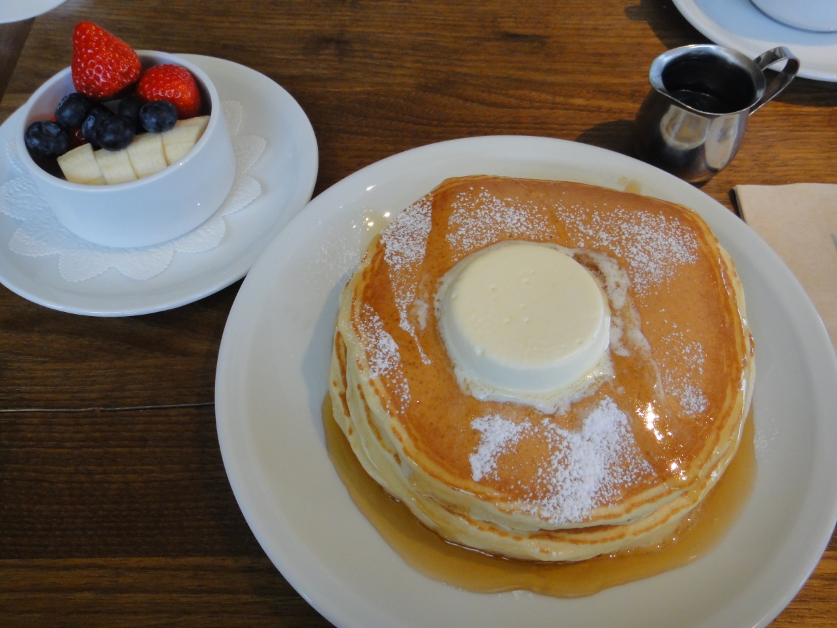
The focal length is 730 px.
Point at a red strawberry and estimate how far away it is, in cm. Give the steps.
Position in the image: (102, 62)
Endpoints: (75, 25), (121, 89)
Size in the image = √((121 − 75)² + (89 − 25)²) = 79 px
Physical size ≈ 3.3 cm
Depth = focal length × physical size ÷ size in the image = 730 × 3.3 ÷ 79 = 30.5 cm
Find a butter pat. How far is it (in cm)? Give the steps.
Position in the image: (523, 318)
Endpoints: (439, 301), (609, 337)
Size in the image = √((609 − 439)² + (337 − 301)²) = 174 px
Physical size ≈ 6.0 cm
Depth = focal length × physical size ÷ size in the image = 730 × 6.0 ÷ 174 = 25.2 cm
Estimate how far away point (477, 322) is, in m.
0.251
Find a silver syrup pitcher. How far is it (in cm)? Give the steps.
Position in the image: (704, 105)
Endpoints: (642, 159), (785, 47)
Size in the image = √((785 − 642)² + (159 − 47)²) = 182 px
Physical size ≈ 8.2 cm
Depth = focal length × physical size ÷ size in the image = 730 × 8.2 ÷ 182 = 32.9 cm
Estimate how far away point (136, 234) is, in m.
0.309
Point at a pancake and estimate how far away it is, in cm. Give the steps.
Position in the image: (584, 434)
Endpoints: (333, 371), (752, 377)
Size in the image = √((752 − 333)² + (377 − 371)²) = 419 px
Physical size ≈ 14.6 cm
Depth = focal length × physical size ÷ size in the image = 730 × 14.6 ÷ 419 = 25.4 cm
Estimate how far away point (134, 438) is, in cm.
28.6
